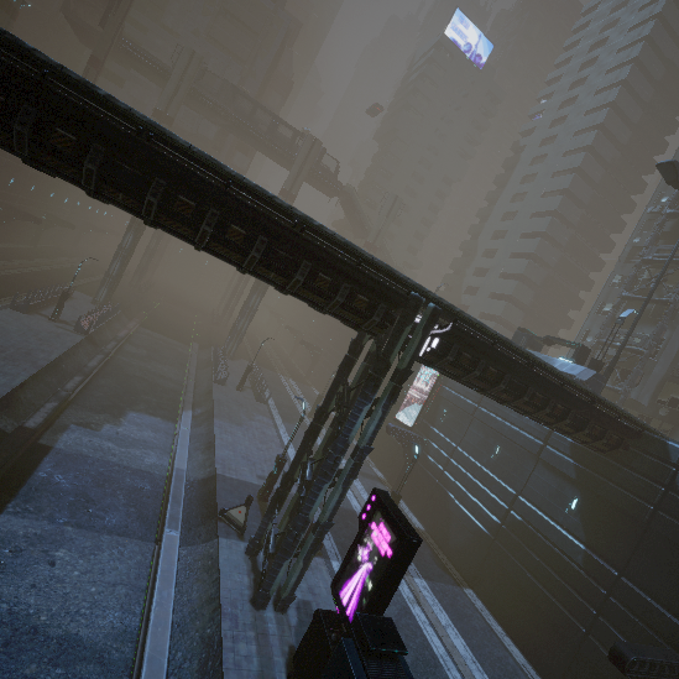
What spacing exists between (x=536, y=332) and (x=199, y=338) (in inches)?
1788

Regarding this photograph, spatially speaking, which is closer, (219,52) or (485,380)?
(485,380)

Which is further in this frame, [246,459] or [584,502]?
[246,459]

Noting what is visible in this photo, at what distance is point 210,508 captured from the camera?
18.4m

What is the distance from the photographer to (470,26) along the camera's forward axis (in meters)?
71.8

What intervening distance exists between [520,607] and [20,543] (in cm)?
2125

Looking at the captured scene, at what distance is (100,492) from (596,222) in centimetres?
6190

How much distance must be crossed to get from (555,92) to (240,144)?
50.3 m

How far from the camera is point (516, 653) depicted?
17.8 metres

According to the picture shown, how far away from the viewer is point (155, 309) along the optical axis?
5939 cm

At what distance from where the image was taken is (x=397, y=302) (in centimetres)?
1221

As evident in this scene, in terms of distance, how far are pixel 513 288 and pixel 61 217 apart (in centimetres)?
6517

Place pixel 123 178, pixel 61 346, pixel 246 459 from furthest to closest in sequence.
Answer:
pixel 61 346, pixel 246 459, pixel 123 178

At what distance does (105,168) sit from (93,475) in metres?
14.4

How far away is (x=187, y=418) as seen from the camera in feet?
87.8

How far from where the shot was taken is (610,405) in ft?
52.3

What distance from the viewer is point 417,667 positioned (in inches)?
563

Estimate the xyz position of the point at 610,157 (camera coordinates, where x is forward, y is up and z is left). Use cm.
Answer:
(4946, 2336, -3501)

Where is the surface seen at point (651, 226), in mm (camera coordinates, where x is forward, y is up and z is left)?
(36648, 10808, -30106)

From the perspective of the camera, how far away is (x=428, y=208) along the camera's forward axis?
7728 centimetres

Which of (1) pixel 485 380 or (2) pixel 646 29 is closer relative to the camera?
(1) pixel 485 380

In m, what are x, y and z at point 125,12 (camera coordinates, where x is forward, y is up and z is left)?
(42.16, 33.11, 21.55)

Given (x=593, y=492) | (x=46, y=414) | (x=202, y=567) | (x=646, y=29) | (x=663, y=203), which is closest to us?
(x=202, y=567)
